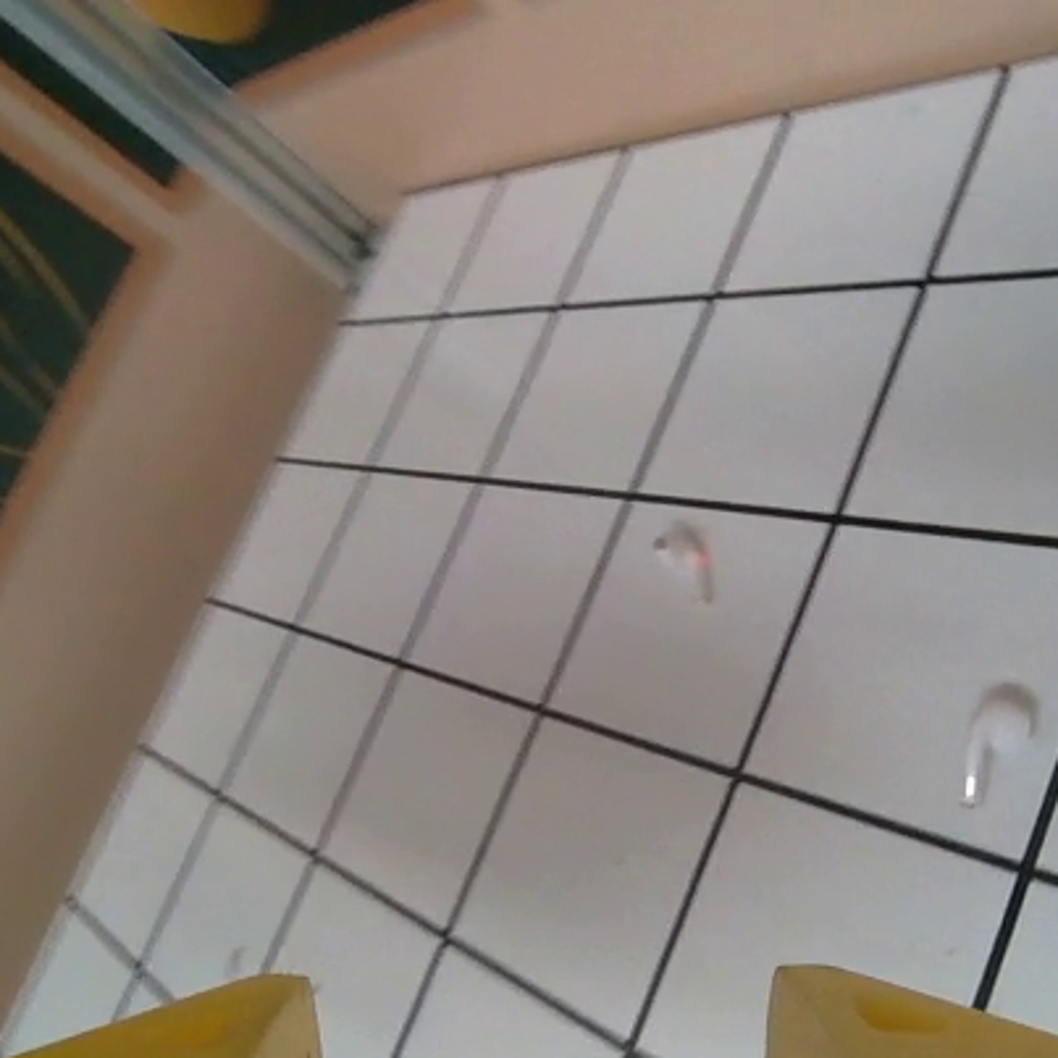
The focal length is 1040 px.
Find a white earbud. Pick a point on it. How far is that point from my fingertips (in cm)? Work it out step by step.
Where the fingertips would meet: at (542, 1023), depth: about 9.3 cm
White earbud: at (1001, 723), depth: about 30.9 cm
Forward = object depth - fingertip depth = 30.9 - 9.3 = 21.6 cm
Right of the fingertips: about 14.2 cm
Down from the fingertips: about -1.0 cm
Distance = sqrt(forward^2 + right^2 + down^2) = sqrt(21.6^2 + 14.2^2 + (-1.0)^2) = 25.9 cm
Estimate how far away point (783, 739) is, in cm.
35.6
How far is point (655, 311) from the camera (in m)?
0.484
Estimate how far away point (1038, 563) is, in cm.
32.1
